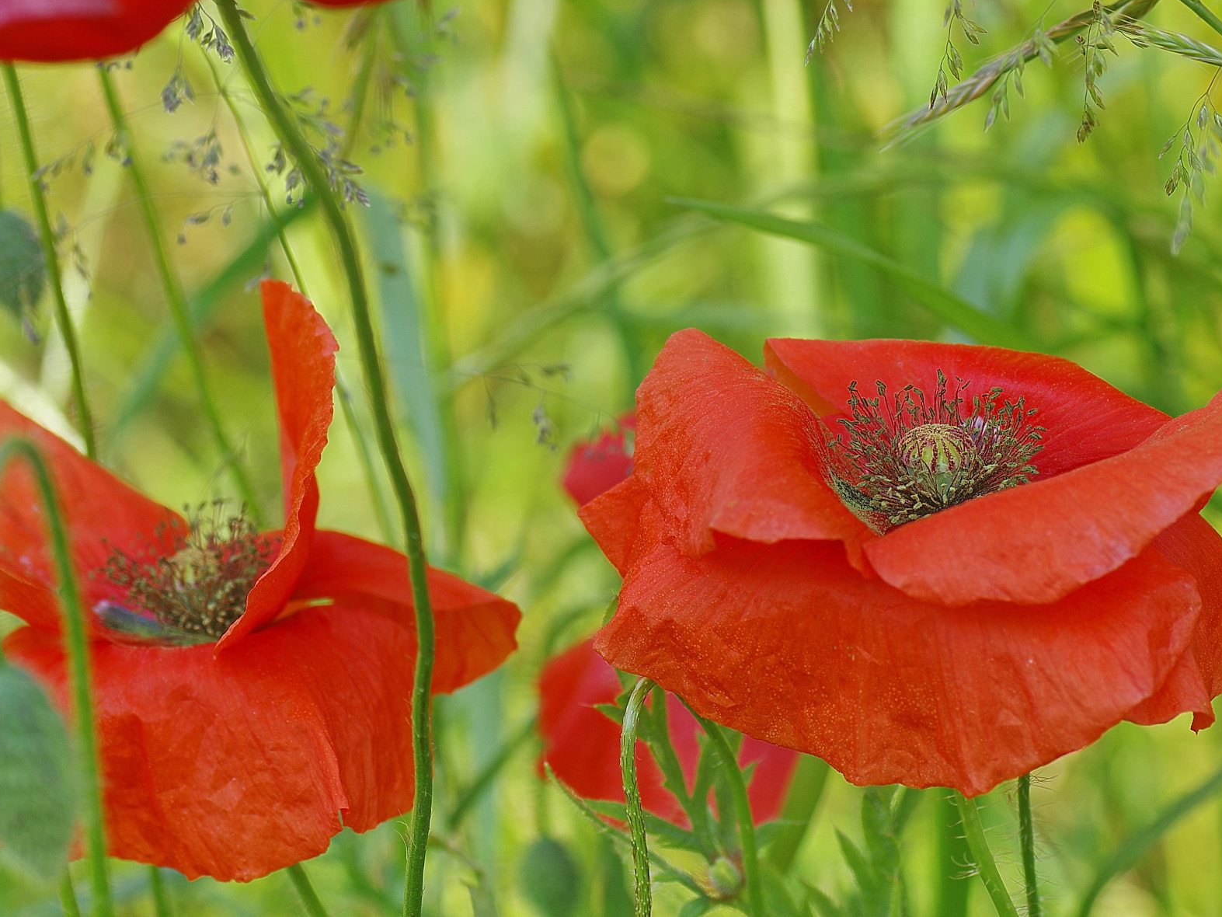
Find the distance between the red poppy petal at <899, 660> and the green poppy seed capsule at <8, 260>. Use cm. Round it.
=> about 16 centimeters
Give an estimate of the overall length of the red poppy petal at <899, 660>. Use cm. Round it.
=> about 6 centimeters
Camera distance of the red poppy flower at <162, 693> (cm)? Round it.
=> about 28 centimeters
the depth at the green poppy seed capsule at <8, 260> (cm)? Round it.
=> about 34 centimeters
